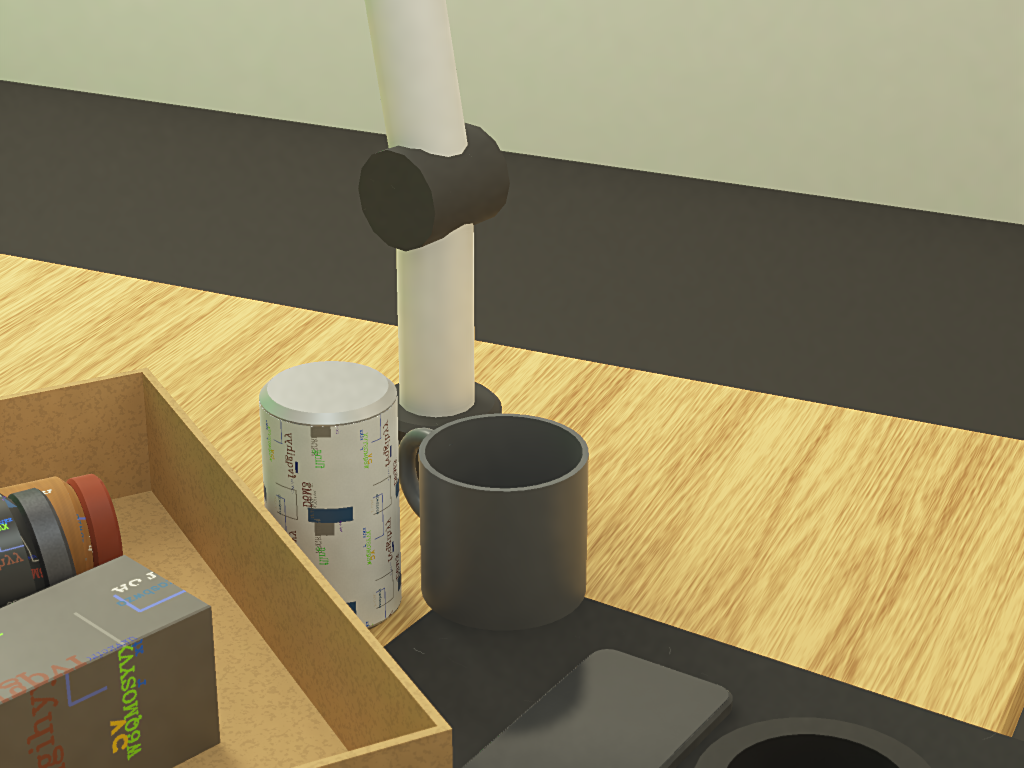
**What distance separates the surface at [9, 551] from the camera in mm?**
966

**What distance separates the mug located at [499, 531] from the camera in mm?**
1049

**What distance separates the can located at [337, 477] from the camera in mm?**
1026

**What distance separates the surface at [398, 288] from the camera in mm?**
1192

